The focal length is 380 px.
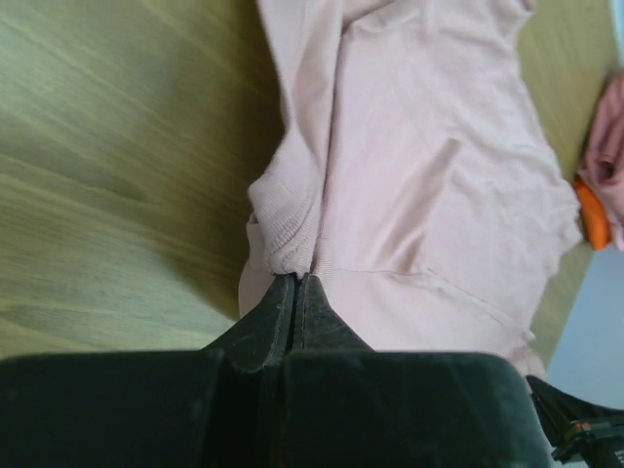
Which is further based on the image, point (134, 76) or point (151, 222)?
point (151, 222)

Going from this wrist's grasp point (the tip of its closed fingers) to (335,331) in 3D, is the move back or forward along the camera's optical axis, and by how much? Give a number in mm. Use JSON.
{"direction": "back", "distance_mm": 61}

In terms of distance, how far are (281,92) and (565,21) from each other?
0.431 m

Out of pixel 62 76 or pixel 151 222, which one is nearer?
pixel 62 76

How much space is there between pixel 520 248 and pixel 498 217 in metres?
0.093

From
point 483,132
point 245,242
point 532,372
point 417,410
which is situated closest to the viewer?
point 417,410

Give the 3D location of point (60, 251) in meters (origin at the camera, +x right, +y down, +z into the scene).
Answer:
(-0.118, 0.005, 0.175)

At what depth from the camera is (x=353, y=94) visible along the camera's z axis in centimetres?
26.0

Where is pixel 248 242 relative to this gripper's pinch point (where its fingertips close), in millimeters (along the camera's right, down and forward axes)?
(-36, -14, 89)

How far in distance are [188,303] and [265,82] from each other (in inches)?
5.37

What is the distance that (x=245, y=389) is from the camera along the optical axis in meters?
0.046

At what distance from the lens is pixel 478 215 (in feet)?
1.339

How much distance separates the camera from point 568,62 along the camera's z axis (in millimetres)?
480

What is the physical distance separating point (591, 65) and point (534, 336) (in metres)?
0.422

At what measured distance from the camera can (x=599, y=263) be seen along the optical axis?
0.773 metres

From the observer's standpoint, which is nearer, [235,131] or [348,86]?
[235,131]

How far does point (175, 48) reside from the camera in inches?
7.32

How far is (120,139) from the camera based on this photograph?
18.0cm

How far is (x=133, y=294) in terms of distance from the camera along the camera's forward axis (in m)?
0.201

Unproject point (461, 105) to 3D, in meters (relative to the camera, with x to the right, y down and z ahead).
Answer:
(0.132, -0.120, 0.341)

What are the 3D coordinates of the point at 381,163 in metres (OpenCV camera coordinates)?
(0.052, -0.059, 0.293)

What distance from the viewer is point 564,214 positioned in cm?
56.3

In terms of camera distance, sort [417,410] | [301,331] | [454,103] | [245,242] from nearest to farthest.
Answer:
[417,410], [301,331], [245,242], [454,103]

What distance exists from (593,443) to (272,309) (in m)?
0.547

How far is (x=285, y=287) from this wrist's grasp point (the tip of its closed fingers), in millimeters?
25

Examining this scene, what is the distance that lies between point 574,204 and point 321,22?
1.737 ft

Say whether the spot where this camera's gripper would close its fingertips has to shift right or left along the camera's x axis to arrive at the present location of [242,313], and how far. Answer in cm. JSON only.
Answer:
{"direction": "left", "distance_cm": 3.9}
